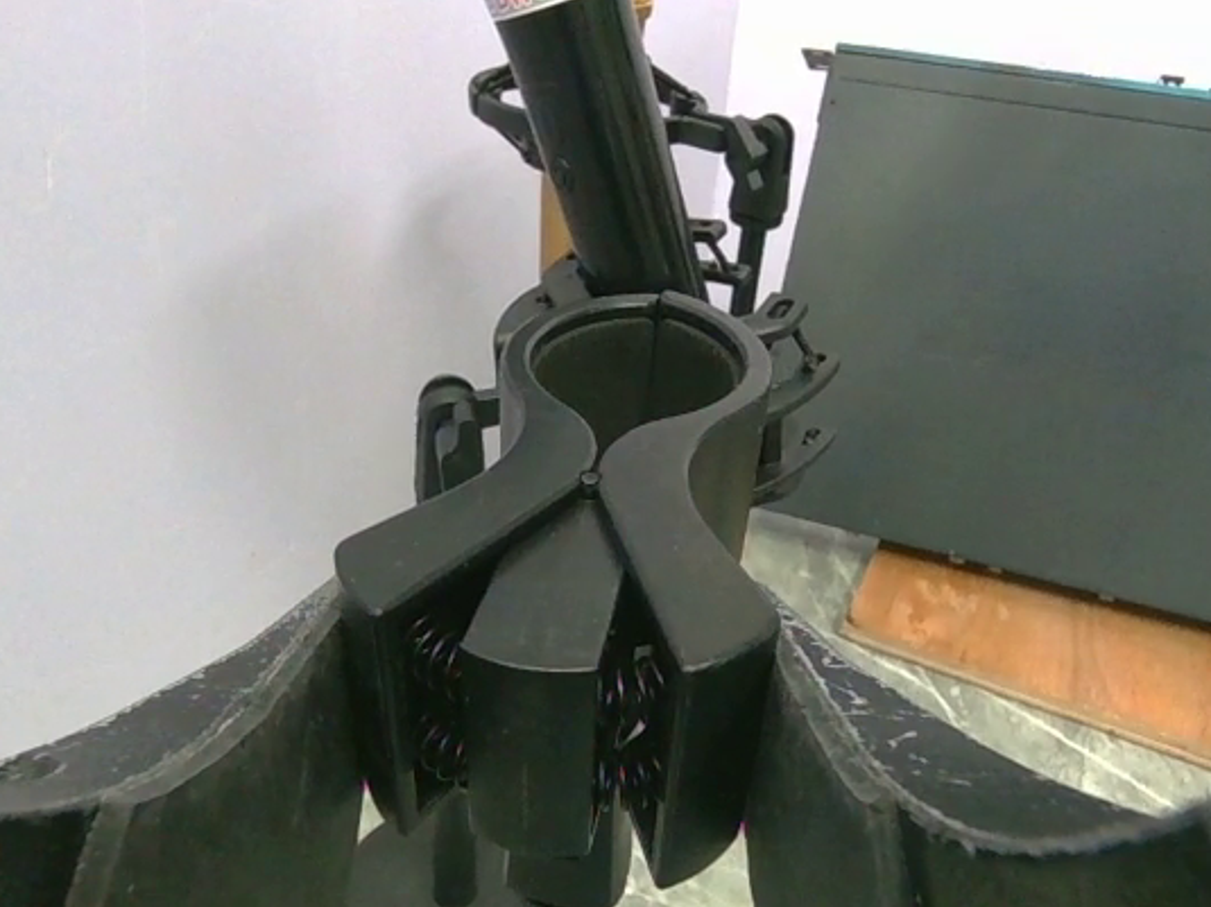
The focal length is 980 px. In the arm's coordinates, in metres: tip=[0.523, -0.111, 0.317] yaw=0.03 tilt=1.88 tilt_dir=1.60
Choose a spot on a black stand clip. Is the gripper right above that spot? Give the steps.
Black stand clip: at (668, 444)
Spot straight below the gripper: (566, 597)
Error right in the picture ~ 0.015 m
Error up in the picture ~ 0.010 m
Picture right, in the arm's axes = (cos(yaw), sin(yaw)) = (cos(0.03), sin(0.03)) = (1.000, 0.030)
Picture up, in the arm's axes = (-sin(yaw), cos(yaw)) = (-0.030, 1.000)
Move = error right * picture right + error up * picture up = 0.015 * (1.000, 0.030) + 0.010 * (-0.030, 1.000) = (0.015, 0.010) m
New position = tip + move = (0.523, -0.111) + (0.015, 0.010) = (0.538, -0.101) m
Distance to move = sqrt(0.015**2 + 0.010**2) = 0.018 m
Lined up (within 0.02 m)? 0.018 < 0.02, so yes
